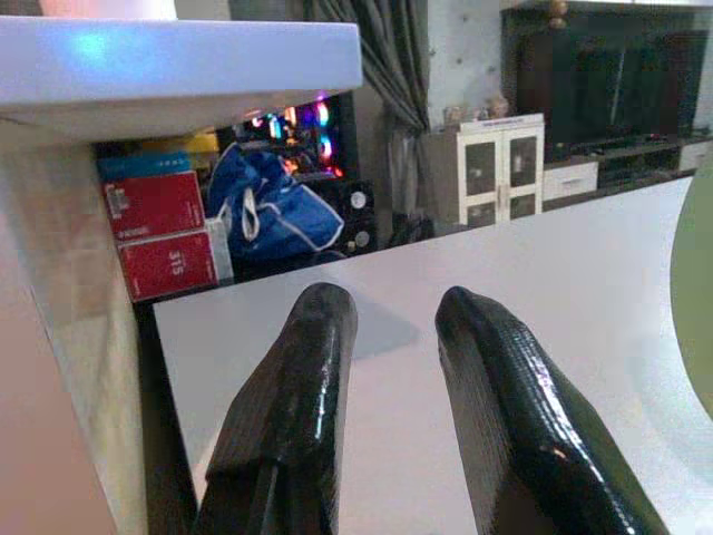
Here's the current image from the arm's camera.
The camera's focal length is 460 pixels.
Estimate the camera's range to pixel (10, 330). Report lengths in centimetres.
Close to 20.4 centimetres.
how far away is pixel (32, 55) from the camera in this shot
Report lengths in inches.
The depth is 7.8 inches.
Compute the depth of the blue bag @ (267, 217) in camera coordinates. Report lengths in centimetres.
It's roughly 89.8 centimetres from the lens.
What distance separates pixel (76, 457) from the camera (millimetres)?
About 233 millimetres from the camera.
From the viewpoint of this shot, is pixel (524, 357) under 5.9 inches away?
yes
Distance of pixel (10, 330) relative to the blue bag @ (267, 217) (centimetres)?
About 70.6 centimetres, straight-line.
